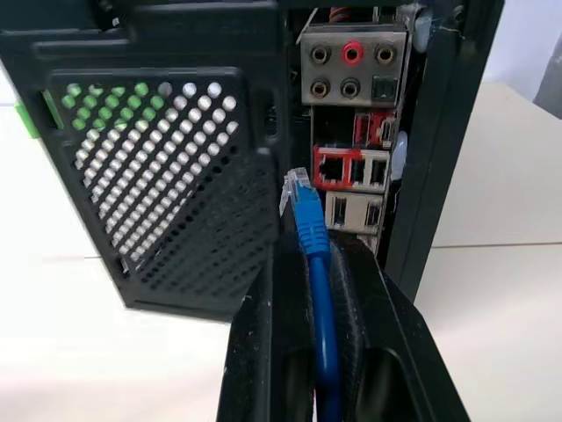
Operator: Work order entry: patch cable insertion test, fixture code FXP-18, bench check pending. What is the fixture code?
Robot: The fixture code is FXP-18.
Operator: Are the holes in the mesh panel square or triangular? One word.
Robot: Round
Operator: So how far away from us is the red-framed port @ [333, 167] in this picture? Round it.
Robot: Depth: 15 centimeters.
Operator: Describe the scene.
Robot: A black gripper holds a network cable with a clear plug in front of the back of a dark computer case. The case has a panel of ports and a section of perforated mesh, and it sits on a white surface.
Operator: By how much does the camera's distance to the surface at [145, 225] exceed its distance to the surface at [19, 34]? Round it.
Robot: by 5 centimeters
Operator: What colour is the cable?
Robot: Blue
